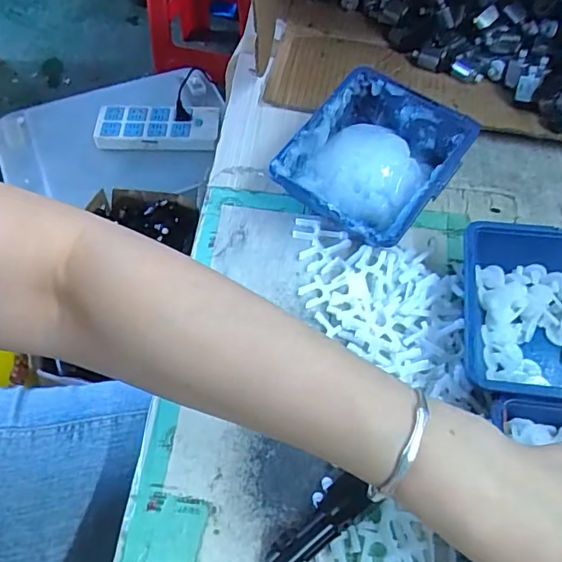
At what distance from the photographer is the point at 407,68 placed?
494 mm

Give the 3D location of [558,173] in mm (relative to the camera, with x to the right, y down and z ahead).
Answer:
(239, -93, 438)

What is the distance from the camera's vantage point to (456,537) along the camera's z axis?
0.653 ft

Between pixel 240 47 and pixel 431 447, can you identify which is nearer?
pixel 431 447

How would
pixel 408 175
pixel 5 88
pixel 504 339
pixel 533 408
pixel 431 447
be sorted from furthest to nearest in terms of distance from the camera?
pixel 5 88 → pixel 408 175 → pixel 504 339 → pixel 533 408 → pixel 431 447

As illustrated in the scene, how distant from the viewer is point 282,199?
0.407 metres

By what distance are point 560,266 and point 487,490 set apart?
21.5 cm

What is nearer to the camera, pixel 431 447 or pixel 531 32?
pixel 431 447

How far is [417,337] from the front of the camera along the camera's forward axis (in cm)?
33.7

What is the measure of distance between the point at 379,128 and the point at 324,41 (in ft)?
0.562

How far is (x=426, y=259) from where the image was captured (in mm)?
372

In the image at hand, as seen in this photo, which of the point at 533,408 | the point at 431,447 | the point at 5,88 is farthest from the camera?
the point at 5,88

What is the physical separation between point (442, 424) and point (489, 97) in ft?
1.183

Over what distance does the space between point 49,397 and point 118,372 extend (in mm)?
209

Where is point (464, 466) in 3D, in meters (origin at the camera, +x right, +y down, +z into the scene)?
(0.071, 0.072, 0.198)

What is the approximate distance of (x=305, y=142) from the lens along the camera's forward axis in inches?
15.09

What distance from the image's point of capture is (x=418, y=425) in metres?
0.204

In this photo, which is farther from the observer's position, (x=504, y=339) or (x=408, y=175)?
(x=408, y=175)

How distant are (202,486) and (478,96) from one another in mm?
401

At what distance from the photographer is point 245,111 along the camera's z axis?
46.3 centimetres

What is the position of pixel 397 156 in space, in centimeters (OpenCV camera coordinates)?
(8.8, -9.5, 38.7)

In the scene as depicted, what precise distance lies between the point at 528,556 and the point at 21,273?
22.7cm

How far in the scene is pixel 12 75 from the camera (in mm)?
1462
